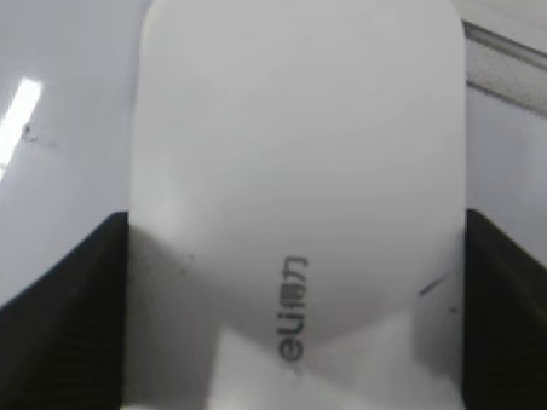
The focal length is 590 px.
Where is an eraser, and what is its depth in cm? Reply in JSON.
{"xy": [300, 206], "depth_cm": 10.6}
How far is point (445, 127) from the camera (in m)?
0.11
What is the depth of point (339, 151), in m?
0.11
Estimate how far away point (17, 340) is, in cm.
7.3
